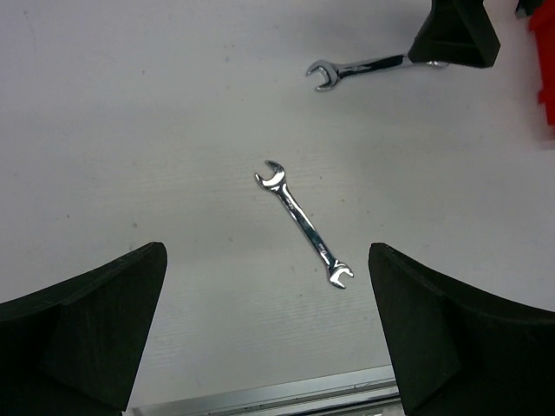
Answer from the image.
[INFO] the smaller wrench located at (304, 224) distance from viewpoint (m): 0.34
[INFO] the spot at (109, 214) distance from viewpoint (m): 0.32
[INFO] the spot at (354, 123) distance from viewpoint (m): 0.36
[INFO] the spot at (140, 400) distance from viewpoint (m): 0.31
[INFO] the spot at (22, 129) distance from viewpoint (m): 0.31
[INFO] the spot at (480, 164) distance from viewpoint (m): 0.37
